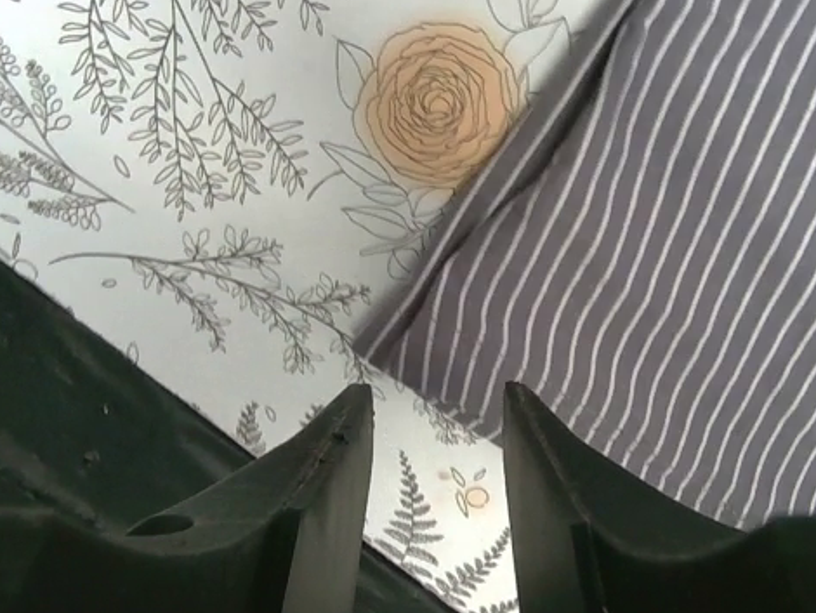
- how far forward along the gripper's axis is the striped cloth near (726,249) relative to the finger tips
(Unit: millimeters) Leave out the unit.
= 46
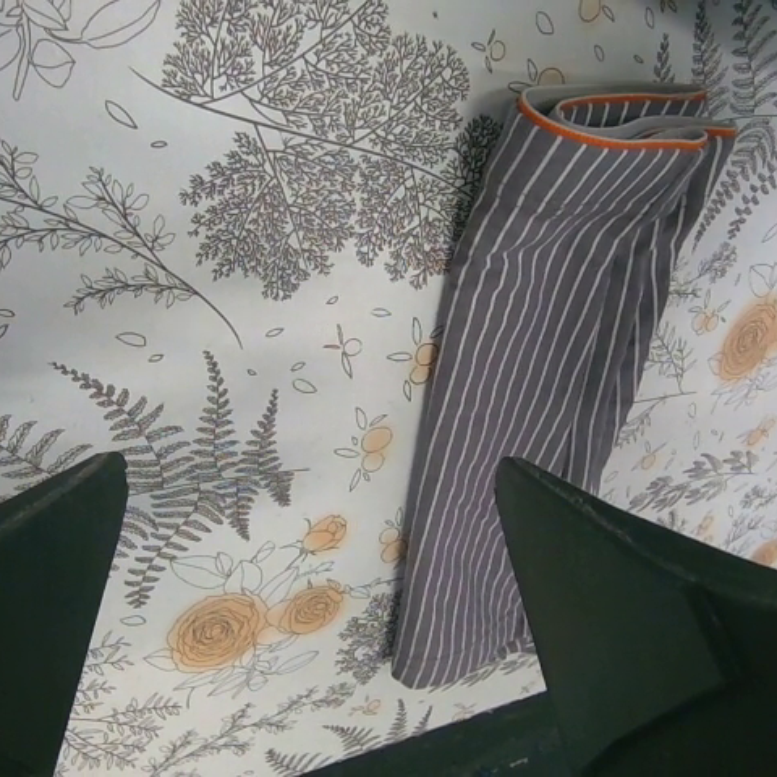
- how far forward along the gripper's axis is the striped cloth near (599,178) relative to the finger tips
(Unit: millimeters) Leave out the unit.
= 85
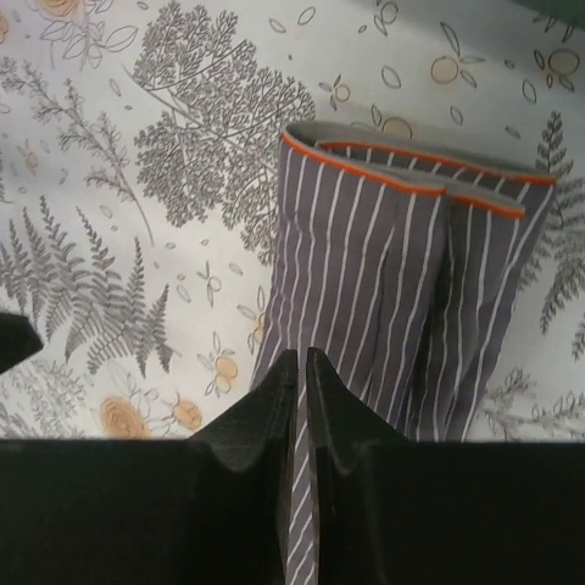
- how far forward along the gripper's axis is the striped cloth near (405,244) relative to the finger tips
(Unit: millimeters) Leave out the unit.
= 18
